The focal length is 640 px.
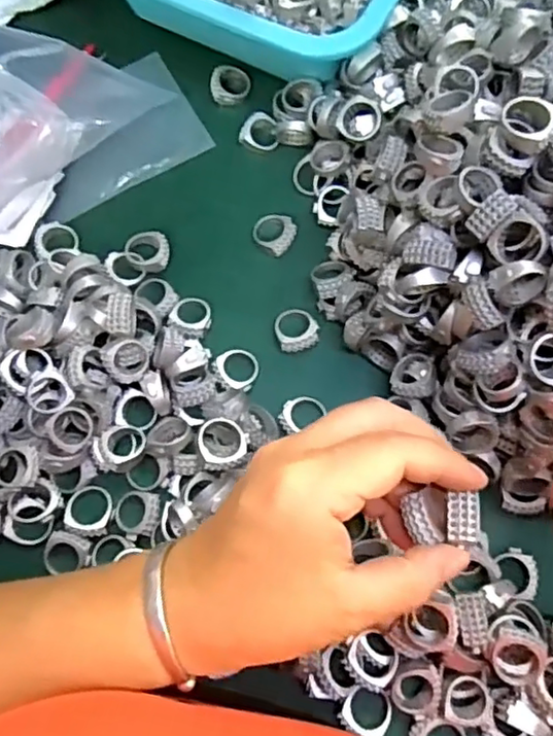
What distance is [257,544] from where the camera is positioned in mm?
219

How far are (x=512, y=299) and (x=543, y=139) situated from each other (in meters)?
0.070

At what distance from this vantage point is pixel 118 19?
1.356ft

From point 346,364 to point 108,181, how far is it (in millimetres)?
181

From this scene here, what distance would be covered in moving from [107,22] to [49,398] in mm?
254

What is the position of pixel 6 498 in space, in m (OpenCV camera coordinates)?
(-0.138, 0.067, 0.337)

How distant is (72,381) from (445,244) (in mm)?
192

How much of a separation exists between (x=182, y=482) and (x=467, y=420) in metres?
0.145

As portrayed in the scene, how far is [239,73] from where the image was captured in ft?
1.304

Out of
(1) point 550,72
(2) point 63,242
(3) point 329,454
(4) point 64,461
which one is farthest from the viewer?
(2) point 63,242

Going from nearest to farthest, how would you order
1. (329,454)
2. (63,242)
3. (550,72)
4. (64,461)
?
(329,454)
(550,72)
(64,461)
(63,242)

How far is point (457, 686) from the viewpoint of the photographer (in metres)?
0.296

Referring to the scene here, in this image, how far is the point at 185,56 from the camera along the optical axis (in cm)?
40.5

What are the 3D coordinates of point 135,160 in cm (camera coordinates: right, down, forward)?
(-8.5, -12.6, 38.9)

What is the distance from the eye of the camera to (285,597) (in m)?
0.221

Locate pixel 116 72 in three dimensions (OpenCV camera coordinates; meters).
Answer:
(-0.098, -0.181, 0.393)

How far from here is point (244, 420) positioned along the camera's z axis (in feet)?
1.083

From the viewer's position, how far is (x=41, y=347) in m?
0.332

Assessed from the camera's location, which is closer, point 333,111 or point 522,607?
point 522,607

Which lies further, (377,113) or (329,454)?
(377,113)

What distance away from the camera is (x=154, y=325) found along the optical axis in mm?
355

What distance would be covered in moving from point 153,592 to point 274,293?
0.611 feet

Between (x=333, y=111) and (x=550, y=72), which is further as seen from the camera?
(x=333, y=111)
